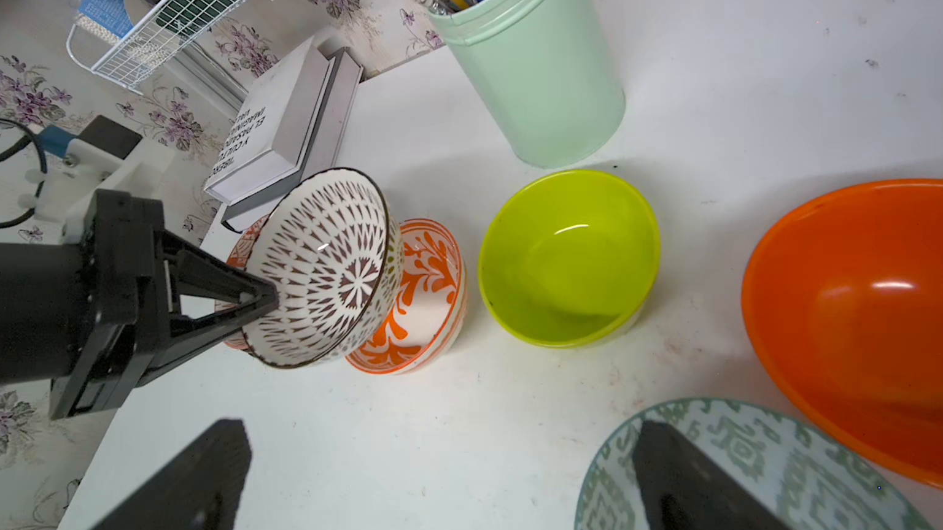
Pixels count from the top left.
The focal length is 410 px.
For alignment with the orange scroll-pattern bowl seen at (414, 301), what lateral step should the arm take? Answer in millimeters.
Left 17mm.
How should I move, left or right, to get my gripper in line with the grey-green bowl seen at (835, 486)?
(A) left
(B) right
(B)
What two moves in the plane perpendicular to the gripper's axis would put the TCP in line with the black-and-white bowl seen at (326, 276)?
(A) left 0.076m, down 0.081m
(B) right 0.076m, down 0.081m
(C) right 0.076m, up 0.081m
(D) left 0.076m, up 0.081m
(A)
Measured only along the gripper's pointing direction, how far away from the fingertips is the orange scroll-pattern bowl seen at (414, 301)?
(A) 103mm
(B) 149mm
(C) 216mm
(C)
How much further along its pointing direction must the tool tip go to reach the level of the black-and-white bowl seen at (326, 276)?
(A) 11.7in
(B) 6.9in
(B)
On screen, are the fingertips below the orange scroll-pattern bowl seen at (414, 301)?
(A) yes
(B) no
(A)
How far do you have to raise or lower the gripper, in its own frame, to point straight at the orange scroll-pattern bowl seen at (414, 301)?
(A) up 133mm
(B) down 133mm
(B)
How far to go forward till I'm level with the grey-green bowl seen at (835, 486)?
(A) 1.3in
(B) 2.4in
(A)
